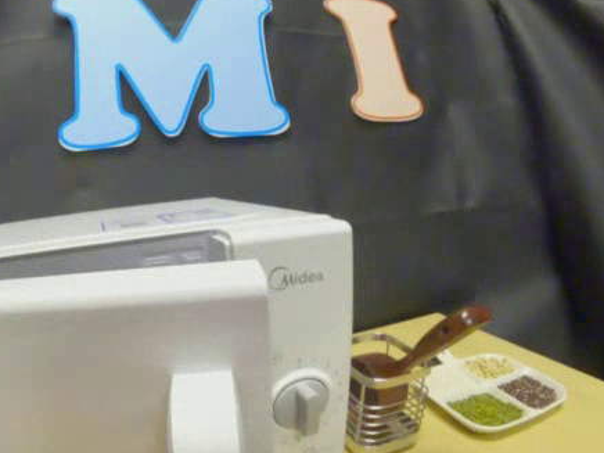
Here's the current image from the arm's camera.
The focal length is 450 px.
<question>As seen in the photo, which lies farther from the camera: pixel (500, 319) or pixel (234, 165)?</question>
<answer>pixel (500, 319)</answer>
<question>As seen in the photo, which lies farther from the camera: pixel (367, 32) or pixel (141, 329)?</question>
<answer>pixel (367, 32)</answer>
<question>As seen in the photo, which lies farther from the camera: pixel (227, 45) or pixel (47, 331)?</question>
<answer>pixel (227, 45)</answer>
